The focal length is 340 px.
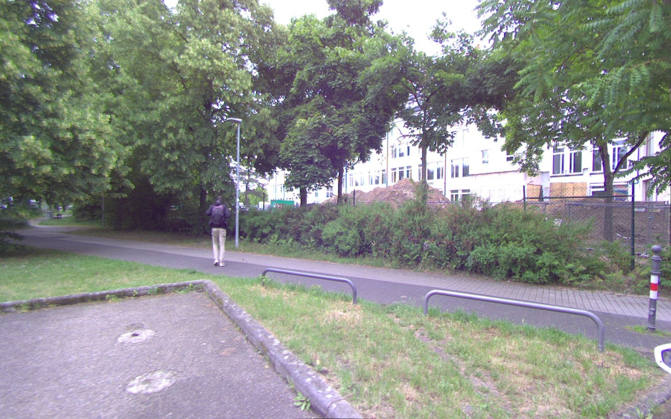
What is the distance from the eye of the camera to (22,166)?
8.51 meters

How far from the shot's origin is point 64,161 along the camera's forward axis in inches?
370

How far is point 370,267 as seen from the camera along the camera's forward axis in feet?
28.6

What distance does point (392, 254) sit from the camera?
367 inches

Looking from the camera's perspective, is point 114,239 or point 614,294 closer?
point 614,294

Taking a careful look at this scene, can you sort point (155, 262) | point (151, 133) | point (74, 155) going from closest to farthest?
point (155, 262) < point (74, 155) < point (151, 133)

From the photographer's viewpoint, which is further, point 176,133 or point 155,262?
point 176,133

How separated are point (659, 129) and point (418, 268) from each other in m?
5.34

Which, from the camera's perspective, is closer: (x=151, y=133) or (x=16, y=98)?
(x=16, y=98)

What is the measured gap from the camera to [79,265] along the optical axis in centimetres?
804

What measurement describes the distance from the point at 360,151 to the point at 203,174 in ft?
21.2

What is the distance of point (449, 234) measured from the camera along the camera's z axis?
347 inches

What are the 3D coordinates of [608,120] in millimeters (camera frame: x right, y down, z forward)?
(5191, -1690, 6594)

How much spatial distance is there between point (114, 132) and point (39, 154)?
454 centimetres

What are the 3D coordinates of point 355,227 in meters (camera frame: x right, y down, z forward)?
(0.54, 0.45, 10.69)

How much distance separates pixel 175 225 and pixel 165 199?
3.93 m

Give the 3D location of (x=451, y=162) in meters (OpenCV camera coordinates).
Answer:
(16.36, -6.86, 49.54)

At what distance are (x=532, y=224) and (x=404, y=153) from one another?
51.3 m

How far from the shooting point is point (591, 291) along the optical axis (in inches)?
259

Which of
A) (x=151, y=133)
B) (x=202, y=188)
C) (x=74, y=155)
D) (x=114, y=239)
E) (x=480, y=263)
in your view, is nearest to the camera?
(x=480, y=263)

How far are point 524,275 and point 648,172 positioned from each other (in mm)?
3031

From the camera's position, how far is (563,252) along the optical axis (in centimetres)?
755

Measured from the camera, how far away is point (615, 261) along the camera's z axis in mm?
7818
